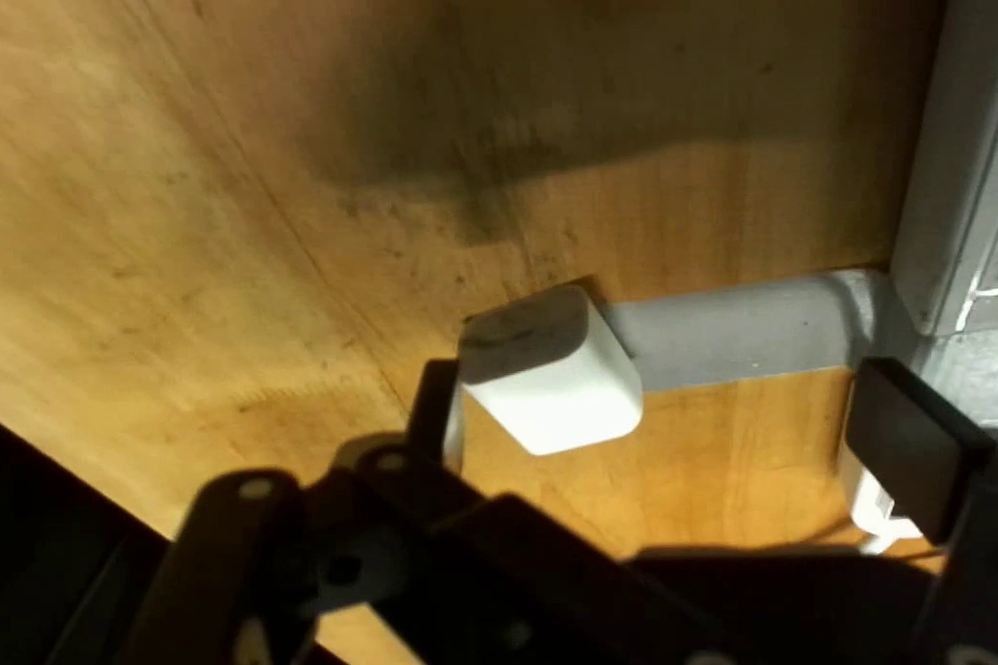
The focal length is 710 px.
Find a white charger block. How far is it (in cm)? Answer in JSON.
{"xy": [547, 370], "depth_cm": 19.1}
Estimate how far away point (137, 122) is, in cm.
16.4
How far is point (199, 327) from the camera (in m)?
0.221
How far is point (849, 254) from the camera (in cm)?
19.5
